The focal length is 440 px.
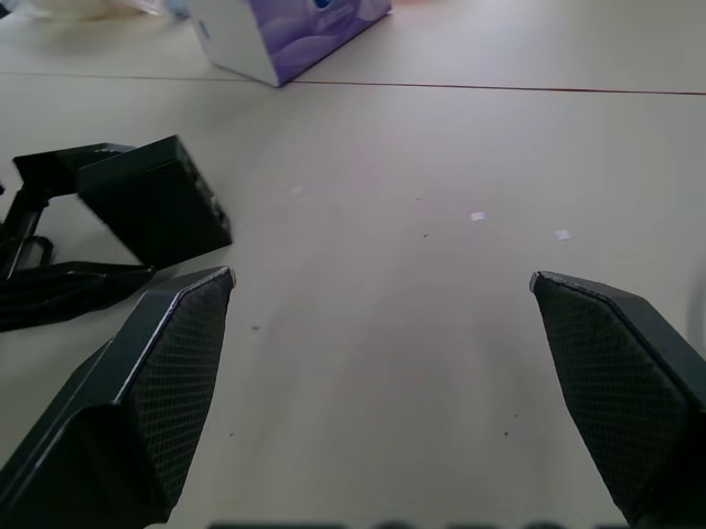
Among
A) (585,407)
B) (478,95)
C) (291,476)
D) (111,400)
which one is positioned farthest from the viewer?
(478,95)

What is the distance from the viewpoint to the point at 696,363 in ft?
0.206

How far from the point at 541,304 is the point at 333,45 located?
285mm

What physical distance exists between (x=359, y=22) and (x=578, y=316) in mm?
319

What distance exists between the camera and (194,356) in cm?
7.8

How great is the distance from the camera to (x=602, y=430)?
2.91 inches

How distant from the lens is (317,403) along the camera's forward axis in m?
0.142

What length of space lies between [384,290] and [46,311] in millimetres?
143

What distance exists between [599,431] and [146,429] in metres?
0.074

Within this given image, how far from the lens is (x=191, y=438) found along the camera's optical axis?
0.073 metres

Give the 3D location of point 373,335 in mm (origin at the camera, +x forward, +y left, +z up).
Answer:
(155, -9, -25)

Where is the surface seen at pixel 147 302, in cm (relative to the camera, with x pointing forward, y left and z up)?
(7.5, 3.4, -0.7)

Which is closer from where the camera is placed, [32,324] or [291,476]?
[291,476]

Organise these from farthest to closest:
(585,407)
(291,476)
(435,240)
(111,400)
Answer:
(435,240) → (291,476) → (585,407) → (111,400)

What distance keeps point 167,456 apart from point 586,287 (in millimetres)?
80

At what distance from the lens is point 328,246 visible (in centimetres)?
19.0

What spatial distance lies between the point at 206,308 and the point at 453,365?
8.3 centimetres

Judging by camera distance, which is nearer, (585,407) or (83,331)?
(585,407)

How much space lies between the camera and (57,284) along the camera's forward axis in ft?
0.594

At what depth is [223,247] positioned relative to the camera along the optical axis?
20.8cm

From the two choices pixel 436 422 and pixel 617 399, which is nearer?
pixel 617 399

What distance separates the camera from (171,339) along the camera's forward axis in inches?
2.75

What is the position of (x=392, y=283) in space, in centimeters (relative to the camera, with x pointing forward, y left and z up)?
(16.7, -1.7, -0.7)
